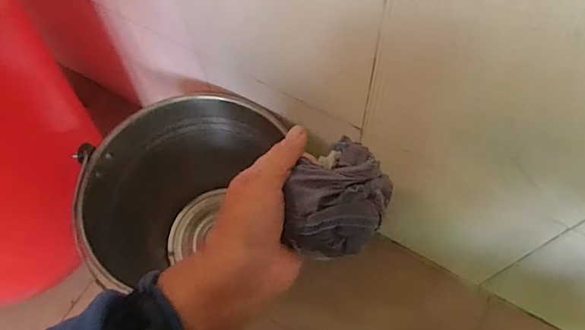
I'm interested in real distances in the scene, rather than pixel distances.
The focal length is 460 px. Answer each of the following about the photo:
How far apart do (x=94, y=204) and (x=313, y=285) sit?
358 millimetres

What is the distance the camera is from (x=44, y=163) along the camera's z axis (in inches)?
27.30

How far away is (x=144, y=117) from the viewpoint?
2.151ft

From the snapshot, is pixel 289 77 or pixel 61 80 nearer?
pixel 289 77

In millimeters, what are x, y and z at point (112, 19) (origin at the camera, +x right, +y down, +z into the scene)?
(-269, -217, 690)

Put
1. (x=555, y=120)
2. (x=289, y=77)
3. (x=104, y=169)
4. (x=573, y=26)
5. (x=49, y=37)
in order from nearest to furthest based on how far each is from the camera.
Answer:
(x=573, y=26)
(x=555, y=120)
(x=289, y=77)
(x=104, y=169)
(x=49, y=37)

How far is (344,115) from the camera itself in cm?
56.0

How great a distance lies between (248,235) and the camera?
0.968 feet

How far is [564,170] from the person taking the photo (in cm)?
43.9

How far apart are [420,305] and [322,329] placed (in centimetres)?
16.6

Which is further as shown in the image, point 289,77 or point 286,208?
point 289,77

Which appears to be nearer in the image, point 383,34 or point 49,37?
point 383,34

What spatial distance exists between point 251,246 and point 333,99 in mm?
291

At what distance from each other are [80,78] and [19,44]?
1.539ft

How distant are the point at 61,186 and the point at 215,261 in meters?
0.564

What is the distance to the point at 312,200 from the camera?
313mm

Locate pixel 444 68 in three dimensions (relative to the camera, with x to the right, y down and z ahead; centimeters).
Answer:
(13.5, -8.7, 41.3)

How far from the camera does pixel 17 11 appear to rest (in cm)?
52.0

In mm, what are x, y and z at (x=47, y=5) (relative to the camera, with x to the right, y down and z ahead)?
(-436, -283, 823)

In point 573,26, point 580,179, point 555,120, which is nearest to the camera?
point 573,26

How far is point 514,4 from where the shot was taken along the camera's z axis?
316mm

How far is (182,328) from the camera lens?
283 millimetres

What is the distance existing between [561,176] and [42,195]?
2.284 feet
